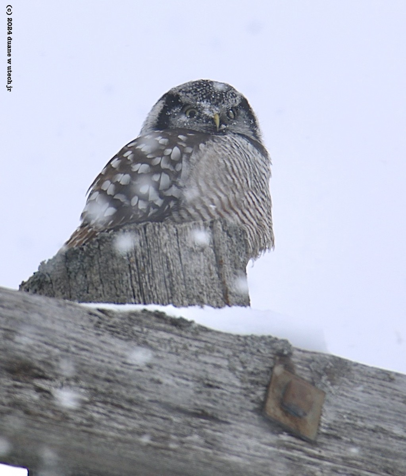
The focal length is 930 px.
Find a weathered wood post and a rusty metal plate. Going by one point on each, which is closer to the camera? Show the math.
Weathered wood post: at (151, 267), depth ≈ 97.9 cm
Rusty metal plate: at (294, 402), depth ≈ 79.9 cm
Comparison: 79.9 < 97.9
Closer to the camera: rusty metal plate
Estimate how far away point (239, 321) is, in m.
0.844
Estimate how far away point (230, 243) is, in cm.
102.0
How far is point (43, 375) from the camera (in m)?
0.759
